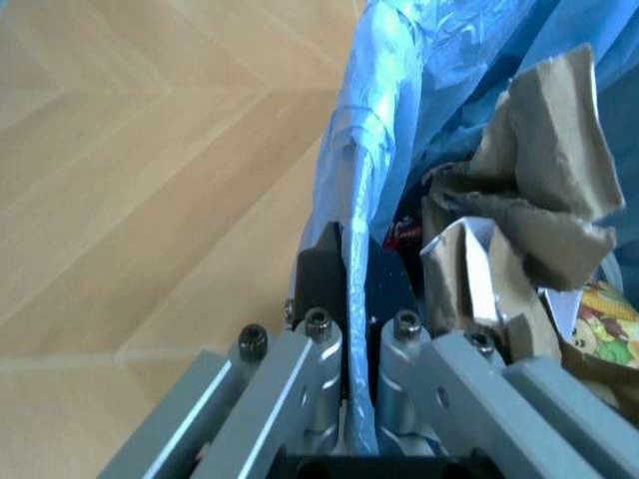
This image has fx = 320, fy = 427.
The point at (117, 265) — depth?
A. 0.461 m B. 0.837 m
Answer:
A.
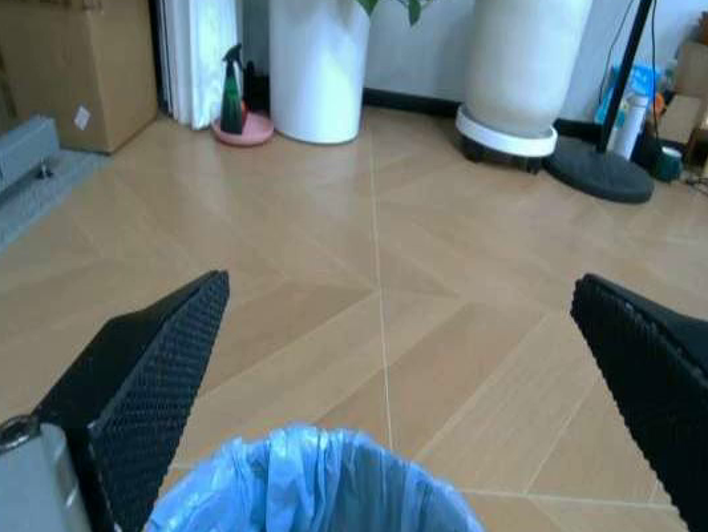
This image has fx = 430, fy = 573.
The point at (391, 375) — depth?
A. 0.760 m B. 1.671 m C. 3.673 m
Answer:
A.
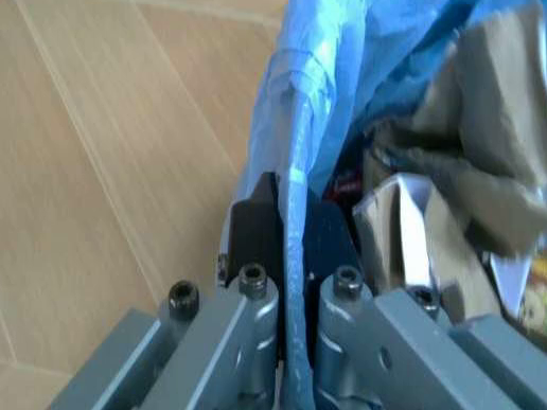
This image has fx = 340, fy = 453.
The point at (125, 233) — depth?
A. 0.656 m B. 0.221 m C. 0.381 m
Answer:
C.
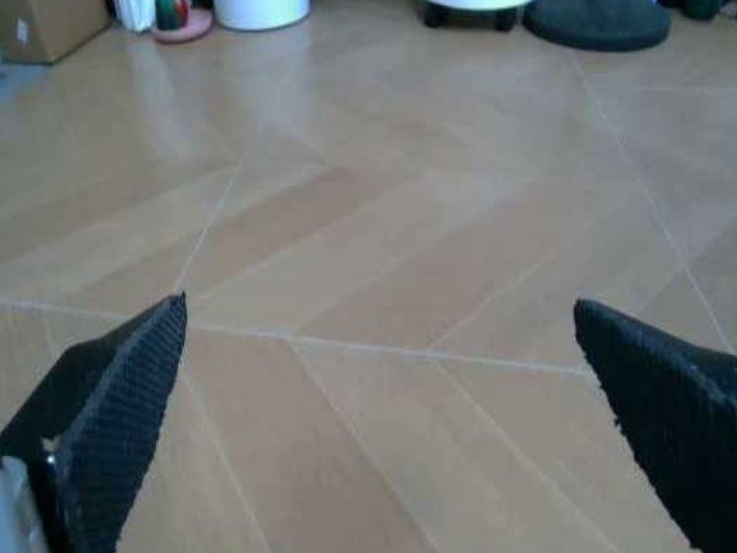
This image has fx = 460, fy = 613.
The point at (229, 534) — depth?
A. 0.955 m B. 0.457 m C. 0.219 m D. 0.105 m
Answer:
B.
